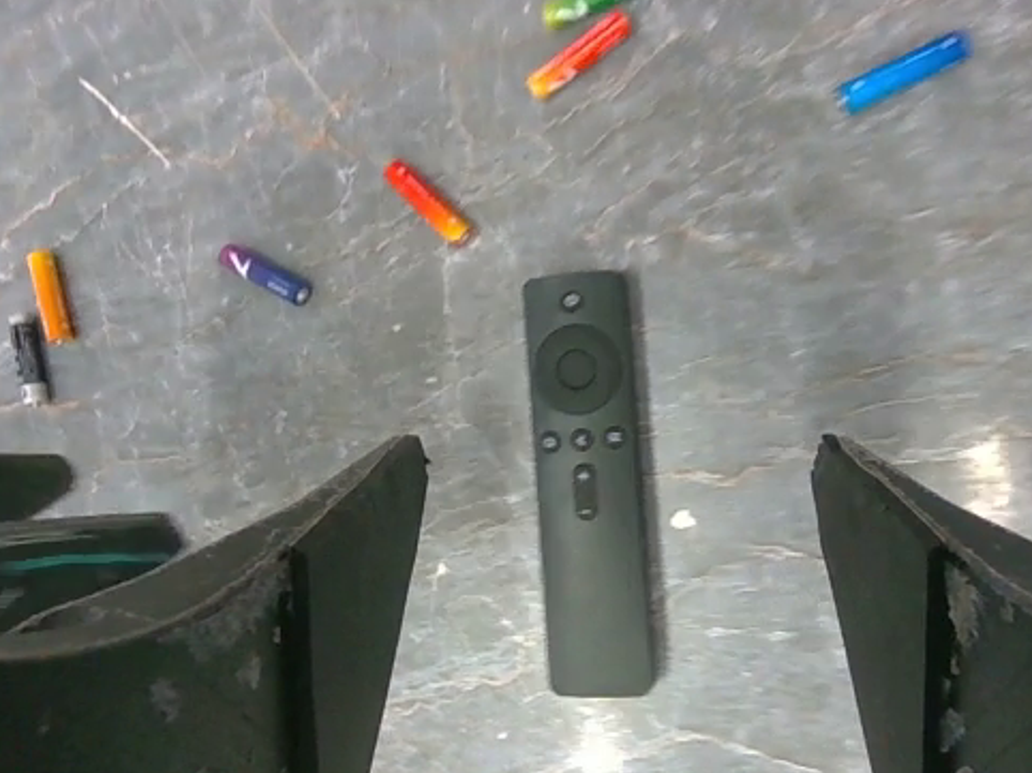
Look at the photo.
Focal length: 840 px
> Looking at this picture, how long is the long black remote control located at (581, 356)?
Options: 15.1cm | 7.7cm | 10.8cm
15.1cm
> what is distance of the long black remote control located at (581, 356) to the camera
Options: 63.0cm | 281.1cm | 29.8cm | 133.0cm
29.8cm
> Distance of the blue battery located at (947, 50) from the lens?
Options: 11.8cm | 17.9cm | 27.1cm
27.1cm
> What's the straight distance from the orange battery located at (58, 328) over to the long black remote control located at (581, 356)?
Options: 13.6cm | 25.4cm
25.4cm
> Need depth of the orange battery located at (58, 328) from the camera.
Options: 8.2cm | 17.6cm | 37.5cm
37.5cm
